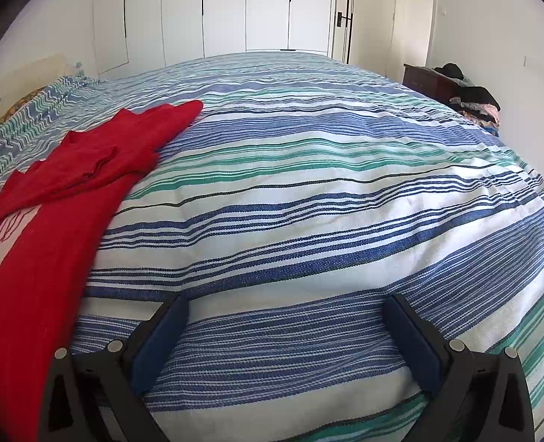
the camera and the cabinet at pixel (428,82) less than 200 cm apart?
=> yes
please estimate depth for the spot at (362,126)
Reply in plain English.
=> Depth: 21.3 cm.
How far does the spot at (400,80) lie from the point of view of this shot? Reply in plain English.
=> Maybe 224.7 cm.
